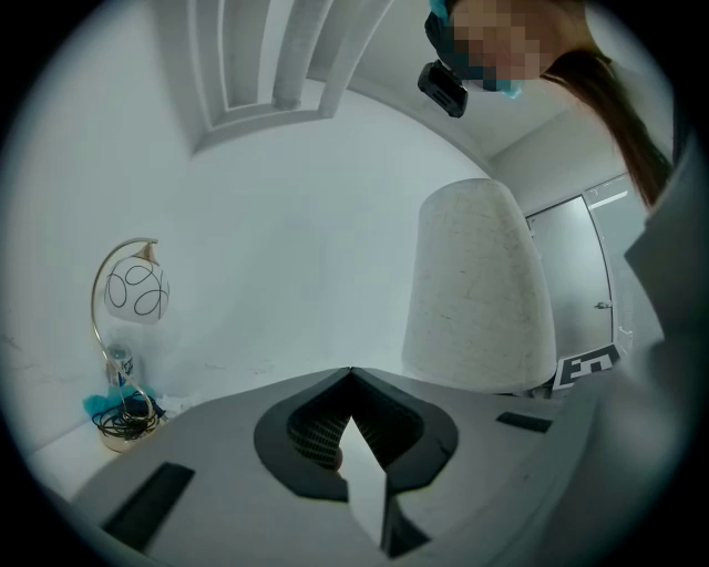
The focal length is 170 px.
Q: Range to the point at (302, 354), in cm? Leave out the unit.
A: 45.7
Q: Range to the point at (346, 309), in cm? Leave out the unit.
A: 52.9
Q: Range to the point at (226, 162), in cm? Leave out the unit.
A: 43.4
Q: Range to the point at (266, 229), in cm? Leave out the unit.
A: 47.0
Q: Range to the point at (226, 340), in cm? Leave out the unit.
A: 38.1
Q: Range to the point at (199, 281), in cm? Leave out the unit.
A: 37.1
